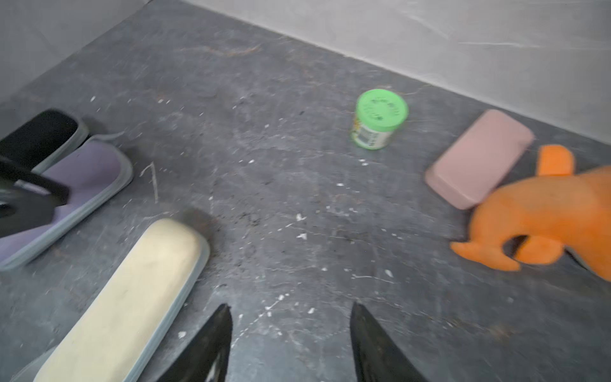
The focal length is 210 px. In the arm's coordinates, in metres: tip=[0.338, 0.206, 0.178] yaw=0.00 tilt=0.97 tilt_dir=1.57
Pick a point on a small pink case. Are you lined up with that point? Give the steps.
Small pink case: at (474, 165)
Going straight down, the gripper lands at: (295, 317)
Error right in the picture ≈ 0.239 m
Error up in the picture ≈ 0.168 m
Picture right, in the arm's axes = (cos(yaw), sin(yaw)) = (cos(0.00), sin(0.00)) = (1.000, 0.000)
Picture up, in the arm's axes = (-sin(yaw), cos(yaw)) = (0.000, 1.000)
Move = error right · picture right + error up · picture up = 0.239 · (1.000, 0.000) + 0.168 · (0.000, 1.000) = (0.239, 0.168) m
New position = tip + move = (0.338, 0.206) + (0.239, 0.168) = (0.577, 0.374) m
Distance to move = √(0.239² + 0.168²) = 0.292 m
Lined up (within 0.02 m)? 0.292 ≥ 0.02, so no
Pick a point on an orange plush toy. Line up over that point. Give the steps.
Orange plush toy: at (533, 215)
Going straight down, the gripper lands at: (295, 317)
Error right in the picture ≈ 0.258 m
Error up in the picture ≈ 0.092 m
Picture right, in the arm's axes = (cos(yaw), sin(yaw)) = (cos(0.00), sin(0.00)) = (1.000, 0.000)
Picture up, in the arm's axes = (-sin(yaw), cos(yaw)) = (0.000, 1.000)
Move = error right · picture right + error up · picture up = 0.258 · (1.000, 0.000) + 0.092 · (0.000, 1.000) = (0.258, 0.092) m
New position = tip + move = (0.338, 0.206) + (0.258, 0.092) = (0.596, 0.298) m
Distance to move = √(0.258² + 0.092²) = 0.274 m
Lined up before the move (within 0.02 m)? 0.274 ≥ 0.02, so no
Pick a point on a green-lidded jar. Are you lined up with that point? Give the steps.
Green-lidded jar: at (380, 114)
Going straight down, the gripper lands at: (295, 317)
Error right in the picture ≈ 0.116 m
Error up in the picture ≈ 0.229 m
Picture right, in the arm's axes = (cos(yaw), sin(yaw)) = (cos(0.00), sin(0.00)) = (1.000, 0.000)
Picture up, in the arm's axes = (-sin(yaw), cos(yaw)) = (0.000, 1.000)
Move = error right · picture right + error up · picture up = 0.116 · (1.000, 0.000) + 0.229 · (0.000, 1.000) = (0.116, 0.229) m
New position = tip + move = (0.338, 0.206) + (0.116, 0.229) = (0.454, 0.435) m
Distance to move = √(0.116² + 0.229²) = 0.257 m
Lined up (within 0.02 m)? 0.257 ≥ 0.02, so no
